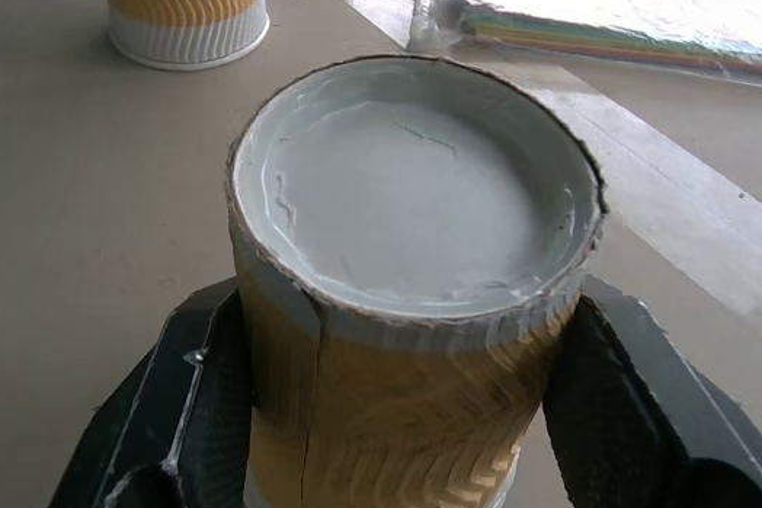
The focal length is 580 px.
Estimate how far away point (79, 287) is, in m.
0.17
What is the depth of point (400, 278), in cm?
7.3
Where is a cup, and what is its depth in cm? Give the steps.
Position in the image: (419, 210)
Edges: (248, 323), (574, 304)
Apparent size = √((574 − 248)² + (323 − 304)²) = 327 px
Actual size ≈ 4.5 cm
Depth = focal length × actual size / apparent size = 580 × 4.5 / 327 = 8.0 cm
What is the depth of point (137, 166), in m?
0.20
